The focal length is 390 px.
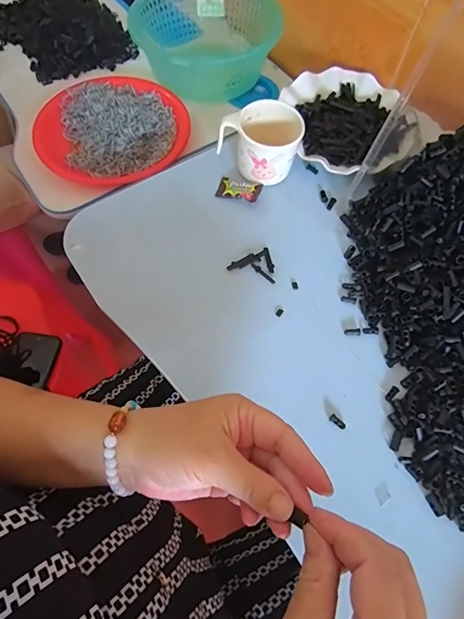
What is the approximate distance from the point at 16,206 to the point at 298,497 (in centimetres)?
81.9

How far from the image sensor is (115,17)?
0.76 metres

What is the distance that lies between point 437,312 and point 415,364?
2.56 inches

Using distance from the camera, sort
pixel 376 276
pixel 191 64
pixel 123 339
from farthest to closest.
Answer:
pixel 123 339 → pixel 191 64 → pixel 376 276

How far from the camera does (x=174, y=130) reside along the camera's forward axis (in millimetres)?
615

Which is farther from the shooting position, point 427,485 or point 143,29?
point 143,29

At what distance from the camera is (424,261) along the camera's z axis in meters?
0.43

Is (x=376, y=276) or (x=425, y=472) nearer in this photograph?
(x=425, y=472)

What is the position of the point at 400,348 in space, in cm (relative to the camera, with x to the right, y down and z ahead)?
(17.6, 4.1, 40.7)

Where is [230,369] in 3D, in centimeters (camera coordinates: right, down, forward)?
(-0.1, 6.5, 42.3)

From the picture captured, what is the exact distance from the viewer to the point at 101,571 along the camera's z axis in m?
0.26

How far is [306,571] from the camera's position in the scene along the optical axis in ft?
0.67

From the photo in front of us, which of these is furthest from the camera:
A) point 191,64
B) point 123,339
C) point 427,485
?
point 123,339

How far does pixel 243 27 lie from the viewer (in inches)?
27.51

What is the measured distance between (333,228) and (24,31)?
0.71 meters

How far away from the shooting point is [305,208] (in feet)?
1.59

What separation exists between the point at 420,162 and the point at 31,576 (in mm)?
505

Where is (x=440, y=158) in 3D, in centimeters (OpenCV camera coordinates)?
(23.5, -17.0, 44.0)

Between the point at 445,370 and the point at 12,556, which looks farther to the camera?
the point at 445,370

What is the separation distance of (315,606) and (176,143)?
22.90 inches

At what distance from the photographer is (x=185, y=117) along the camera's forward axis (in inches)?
24.30

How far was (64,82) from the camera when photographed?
2.217 feet

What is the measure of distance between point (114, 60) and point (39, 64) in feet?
0.43
